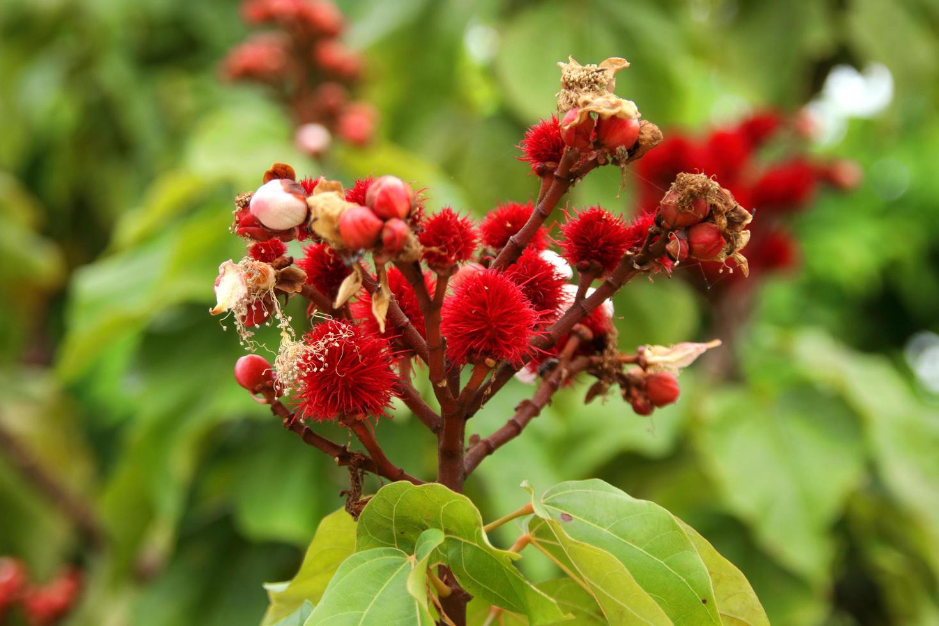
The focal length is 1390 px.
- How far should the jaws open to grab the red bristly fruit at x=487, y=319 (centimeters)? Reply in plain English.
- The breadth of the red bristly fruit at x=487, y=319 is about 3.4 cm.
- How far should the jaws open to grab the spiky seed pod at x=343, y=372 (centimeters)? Reply in plain English.
- The breadth of the spiky seed pod at x=343, y=372 is about 3.9 cm.
- Looking at this picture, how long is the brown stem at x=579, y=311 (centimeters)? Reply in plain English.
- The real-world length of the brown stem at x=579, y=311 comes to approximately 9.4 cm.
